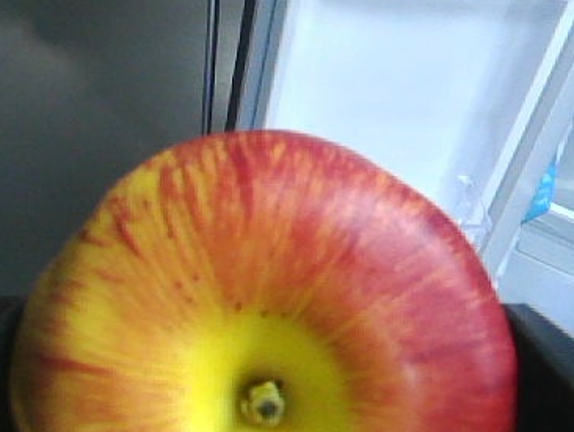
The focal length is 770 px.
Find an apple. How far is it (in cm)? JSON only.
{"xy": [264, 351], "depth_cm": 9.5}
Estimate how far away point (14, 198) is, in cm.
196.6
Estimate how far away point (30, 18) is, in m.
2.659
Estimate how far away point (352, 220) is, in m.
0.097
